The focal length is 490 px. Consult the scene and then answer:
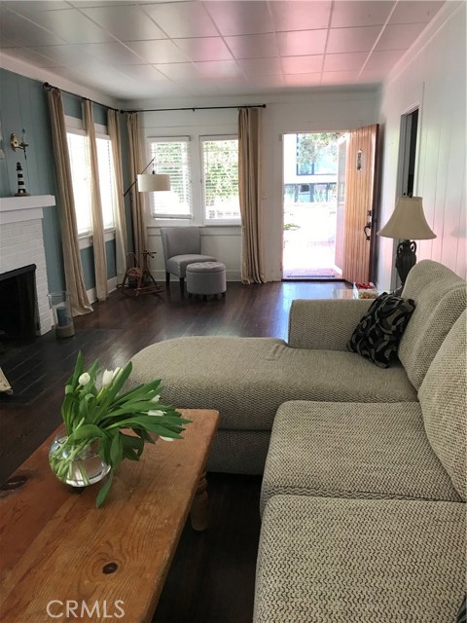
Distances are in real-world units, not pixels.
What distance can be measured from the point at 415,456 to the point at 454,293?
76cm

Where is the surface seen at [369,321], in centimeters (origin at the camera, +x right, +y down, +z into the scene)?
(71, 5, 256)

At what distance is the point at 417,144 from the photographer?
13.5 ft

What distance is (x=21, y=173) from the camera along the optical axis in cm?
449

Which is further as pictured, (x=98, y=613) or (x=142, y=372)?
(x=142, y=372)

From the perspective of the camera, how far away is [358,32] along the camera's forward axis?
12.4 feet

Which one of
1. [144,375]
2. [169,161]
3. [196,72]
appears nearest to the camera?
[144,375]

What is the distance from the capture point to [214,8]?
10.4ft

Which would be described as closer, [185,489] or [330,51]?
[185,489]

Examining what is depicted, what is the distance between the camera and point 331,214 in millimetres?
9430

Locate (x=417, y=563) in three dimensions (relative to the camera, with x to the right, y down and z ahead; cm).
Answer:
(45, 61, 119)

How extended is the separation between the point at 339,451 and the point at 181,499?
0.58 meters

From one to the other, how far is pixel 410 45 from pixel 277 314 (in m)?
2.78

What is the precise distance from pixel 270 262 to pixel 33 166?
3525mm

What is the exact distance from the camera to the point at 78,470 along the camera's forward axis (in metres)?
1.45

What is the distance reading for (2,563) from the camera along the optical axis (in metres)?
1.20

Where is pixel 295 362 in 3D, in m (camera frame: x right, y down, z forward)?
(0.32, 0.26, 2.49)

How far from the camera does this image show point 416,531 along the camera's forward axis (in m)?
1.30

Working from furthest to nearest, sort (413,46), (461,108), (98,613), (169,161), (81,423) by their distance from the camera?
(169,161)
(413,46)
(461,108)
(81,423)
(98,613)

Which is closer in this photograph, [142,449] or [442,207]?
[142,449]

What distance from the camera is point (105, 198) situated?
21.7 feet

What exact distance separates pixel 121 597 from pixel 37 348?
3.55 metres

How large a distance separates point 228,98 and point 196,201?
1453 millimetres
